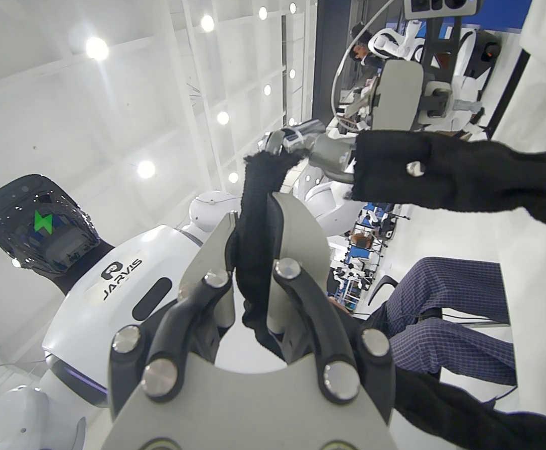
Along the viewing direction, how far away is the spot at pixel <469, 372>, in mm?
704 mm

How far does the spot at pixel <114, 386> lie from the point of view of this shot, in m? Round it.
0.06 m

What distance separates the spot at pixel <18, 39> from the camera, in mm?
1984 mm

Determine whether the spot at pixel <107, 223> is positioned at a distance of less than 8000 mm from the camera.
yes

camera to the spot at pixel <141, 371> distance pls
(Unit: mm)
63 mm

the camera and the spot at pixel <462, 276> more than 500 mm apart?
yes

